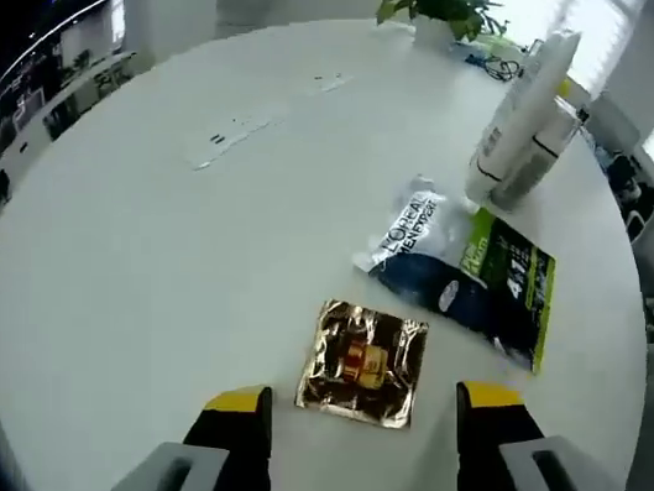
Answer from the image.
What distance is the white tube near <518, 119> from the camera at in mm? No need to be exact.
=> Approximately 131 mm.
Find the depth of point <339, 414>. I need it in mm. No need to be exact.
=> Approximately 119 mm.
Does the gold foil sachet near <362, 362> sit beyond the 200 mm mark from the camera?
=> No.
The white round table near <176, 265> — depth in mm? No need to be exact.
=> Approximately 166 mm.
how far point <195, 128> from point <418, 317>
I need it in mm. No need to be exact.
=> Approximately 309 mm.
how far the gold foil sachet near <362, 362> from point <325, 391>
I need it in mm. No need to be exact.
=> Approximately 26 mm.
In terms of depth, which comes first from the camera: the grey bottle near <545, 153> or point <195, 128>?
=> The grey bottle near <545, 153>.
